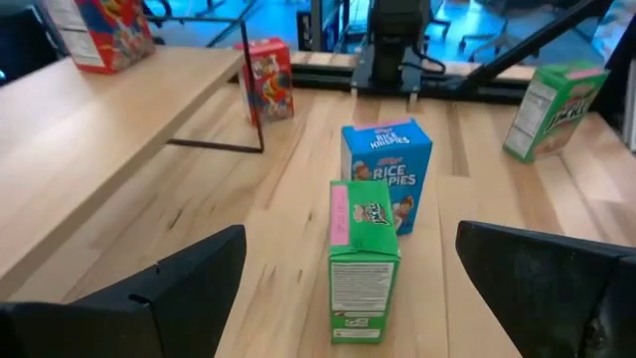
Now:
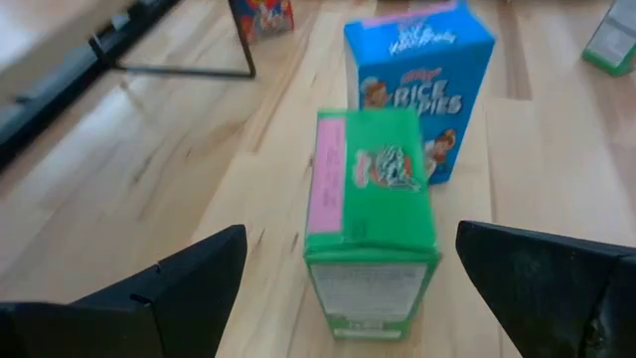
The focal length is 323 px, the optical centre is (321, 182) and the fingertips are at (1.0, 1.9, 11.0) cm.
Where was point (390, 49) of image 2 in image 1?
[371, 144]
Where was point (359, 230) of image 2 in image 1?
[358, 243]
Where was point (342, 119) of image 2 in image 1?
[345, 186]
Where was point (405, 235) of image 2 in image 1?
[383, 246]
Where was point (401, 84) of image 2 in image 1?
[378, 165]
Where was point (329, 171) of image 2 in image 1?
[339, 214]
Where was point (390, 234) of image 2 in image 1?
[374, 246]
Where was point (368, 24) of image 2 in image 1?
[357, 128]
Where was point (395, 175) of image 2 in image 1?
[376, 217]
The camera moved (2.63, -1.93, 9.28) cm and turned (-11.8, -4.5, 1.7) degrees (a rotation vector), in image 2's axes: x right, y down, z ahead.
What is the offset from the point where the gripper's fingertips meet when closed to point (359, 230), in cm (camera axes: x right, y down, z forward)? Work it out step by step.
In image 1: (358, 243)
Lens distortion: small
Corrected for the turn = (358, 243) rotated by (11.8, 4.5, -1.7) degrees = (384, 175)
Parallax in y = 175 − 230 = -55 px
Pixels from centre = 175 − 182 = -7 px
Depth = (focal length × move down − pixels from centre × move ahead) ÷ parallax = (323 × (-1.93) − (-7) × 9.28) ÷ (-55) = (-623.39 − (-64.96)) ÷ (-55) = -558.43 ÷ (-55) = 10.2 cm
Right of the camera = (x − centre x) × depth ÷ focal length = (359 − 321) × 10.2 ÷ 323 = 1.2 cm
Down from the camera = (y − centre y) × depth ÷ focal length = (230 − 182) × 10.2 ÷ 323 = 1.5 cm
From the fingertips = (right, down, depth) − fingertips = (1.2, 1.5, 10.2) − (1.0, 1.9, 11.0) = (0.2, -0.4, -0.8) cm
Is that point where the fingertips would close? yes
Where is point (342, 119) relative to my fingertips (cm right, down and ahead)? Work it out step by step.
In image 1: (345, 186)
Lens distortion: small
Corrected for the turn = (345, 186) rotated by (11.8, 4.5, -1.7) degrees = (371, 117)
Parallax in x = 371 − 342 = 29 px
Pixels from centre = 371 − 321 = 50 px
Depth = (focal length × move right − pixels from centre × move ahead) ÷ parallax = (323 × 2.63 − 50 × 9.28) ÷ 29 = (849.49 − 464) ÷ 29 = 385.49 ÷ 29 = 13.3 cm
Right of the camera = (x − centre x) × depth ÷ focal length = (342 − 321) × 13.3 ÷ 323 = 0.9 cm
Down from the camera = (y − centre y) × depth ÷ focal length = (119 − 182) × 13.3 ÷ 323 = -2.6 cm
From the fingertips = (right, down, depth) − fingertips = (0.9, -2.6, 13.3) − (1.0, 1.9, 11.0) = (-0.1, -4.5, 2.3) cm
Is that point where the fingertips would close? no
